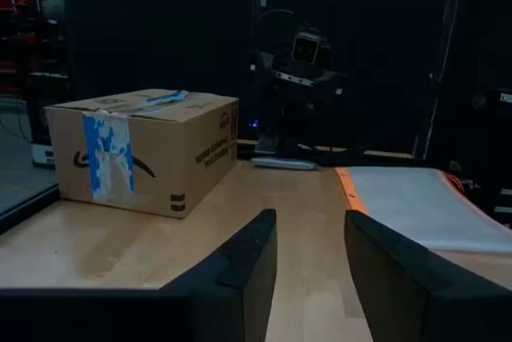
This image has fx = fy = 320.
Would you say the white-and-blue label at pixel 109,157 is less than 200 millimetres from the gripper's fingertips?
no
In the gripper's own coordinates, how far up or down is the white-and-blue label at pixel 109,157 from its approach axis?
down 84 millimetres
